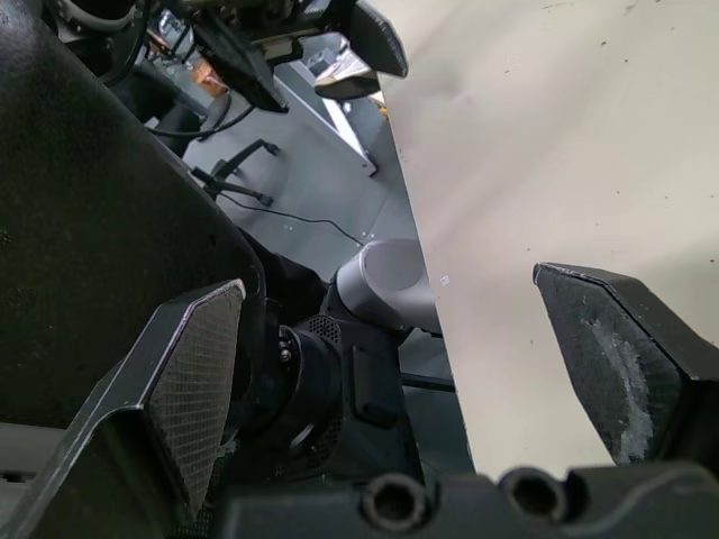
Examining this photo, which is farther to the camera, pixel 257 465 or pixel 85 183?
pixel 257 465

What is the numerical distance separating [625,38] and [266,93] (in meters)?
0.170

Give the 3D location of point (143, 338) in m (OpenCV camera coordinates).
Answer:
(-0.036, 0.012, 0.071)

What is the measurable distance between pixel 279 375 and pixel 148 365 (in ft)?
0.698

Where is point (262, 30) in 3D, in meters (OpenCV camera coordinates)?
(-0.056, -0.133, 0.244)

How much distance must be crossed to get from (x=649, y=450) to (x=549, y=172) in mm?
156

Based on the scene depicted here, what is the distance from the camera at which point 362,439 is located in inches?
11.48

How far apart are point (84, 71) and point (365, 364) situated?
243 mm

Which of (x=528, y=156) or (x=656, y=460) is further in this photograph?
(x=528, y=156)

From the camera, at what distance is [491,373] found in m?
0.175

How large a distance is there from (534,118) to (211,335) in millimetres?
197

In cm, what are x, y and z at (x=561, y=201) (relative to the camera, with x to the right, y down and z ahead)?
(8.5, -2.9, 18.7)

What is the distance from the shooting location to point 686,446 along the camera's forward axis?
6.1 cm

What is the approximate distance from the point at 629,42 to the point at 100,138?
24.6 centimetres

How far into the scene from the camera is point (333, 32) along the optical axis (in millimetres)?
264

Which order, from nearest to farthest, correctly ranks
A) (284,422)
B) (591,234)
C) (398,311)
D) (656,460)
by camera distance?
1. (656,460)
2. (591,234)
3. (284,422)
4. (398,311)

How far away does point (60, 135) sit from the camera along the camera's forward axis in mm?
184

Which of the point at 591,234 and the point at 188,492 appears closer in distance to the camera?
the point at 188,492

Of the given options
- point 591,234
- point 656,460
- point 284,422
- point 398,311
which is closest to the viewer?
point 656,460

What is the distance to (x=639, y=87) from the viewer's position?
7.32 inches

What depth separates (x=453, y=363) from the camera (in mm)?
188

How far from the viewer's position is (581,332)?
8.5 centimetres

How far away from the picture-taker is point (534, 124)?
8.52 inches
